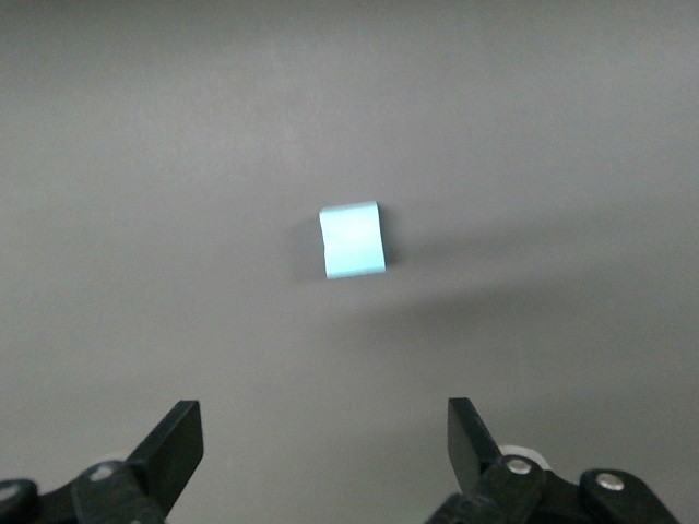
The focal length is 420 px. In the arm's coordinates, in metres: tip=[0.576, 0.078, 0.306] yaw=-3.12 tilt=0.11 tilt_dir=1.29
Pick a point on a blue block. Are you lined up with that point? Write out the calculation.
Blue block: pixel (351, 226)
Spot straight below the gripper: (352, 269)
Error right in the image ≈ 0.001 m
Error up in the image ≈ 0.053 m
Image right, in the arm's axes = (cos(yaw), sin(yaw)) = (cos(-3.12), sin(-3.12)) = (-1.000, -0.022)
Image up, in the arm's axes = (-sin(yaw), cos(yaw)) = (0.022, -1.000)
Move = error right * image right + error up * image up = 0.001 * (-1.000, -0.022) + 0.053 * (0.022, -1.000) = (0.000, -0.053) m
New position = tip + move = (0.576, 0.078) + (0.000, -0.053) = (0.576, 0.025) m
Distance to move = sqrt(0.000^2 + (-0.053)^2) = 0.053 m
Lined up (within 0.02 m)? 0.053 >= 0.02, so no
